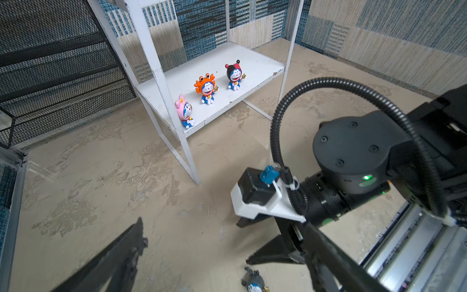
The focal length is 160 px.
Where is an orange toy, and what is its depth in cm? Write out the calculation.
Location: (206, 87)
Edge pixels: (198, 93), (215, 86)
Size in the image = √((215 - 198)² + (93 - 86)²) = 18 px
Actual size ≈ 3.3 cm
Depth = focal length × actual size / size in the image = 160 × 3.3 / 18 = 29.3 cm
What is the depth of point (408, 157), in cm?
14.1
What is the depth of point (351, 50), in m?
0.676
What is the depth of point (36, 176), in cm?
44.9
